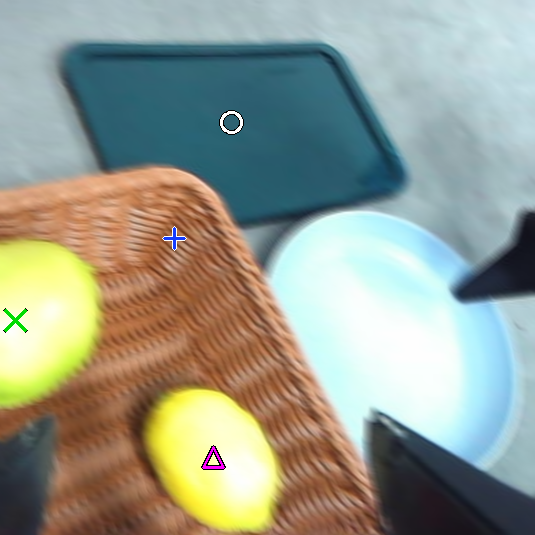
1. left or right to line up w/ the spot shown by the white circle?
Right
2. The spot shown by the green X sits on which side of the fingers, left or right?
Left
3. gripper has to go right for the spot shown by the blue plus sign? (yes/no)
No
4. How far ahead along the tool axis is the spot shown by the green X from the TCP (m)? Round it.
0.15 metres
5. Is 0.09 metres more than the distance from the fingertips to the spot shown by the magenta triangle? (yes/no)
No
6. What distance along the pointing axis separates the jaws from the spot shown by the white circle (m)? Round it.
0.41 metres
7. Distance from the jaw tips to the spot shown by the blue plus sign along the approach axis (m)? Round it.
0.27 metres
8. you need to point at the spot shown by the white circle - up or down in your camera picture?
Up
